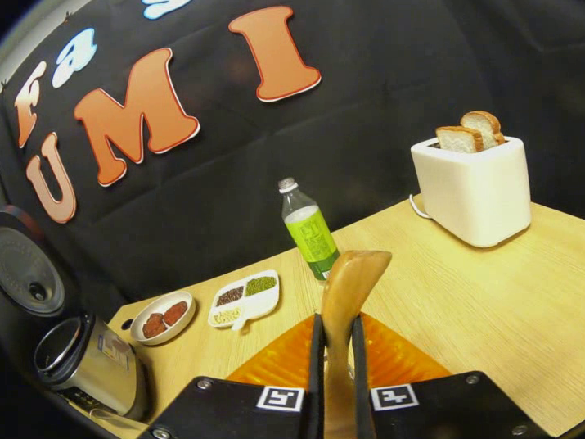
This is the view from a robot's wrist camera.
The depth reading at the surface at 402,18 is 45.9 cm.
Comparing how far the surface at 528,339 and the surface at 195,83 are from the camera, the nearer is the surface at 528,339.
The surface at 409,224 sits 49.5 cm from the camera.
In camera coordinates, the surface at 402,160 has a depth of 62.9 cm.
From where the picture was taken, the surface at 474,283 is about 26.4 cm away.
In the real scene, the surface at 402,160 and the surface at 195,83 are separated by 58.3 cm, point to point.
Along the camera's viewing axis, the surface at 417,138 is 60.2 cm out.
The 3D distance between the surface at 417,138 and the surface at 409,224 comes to 29.3 cm.
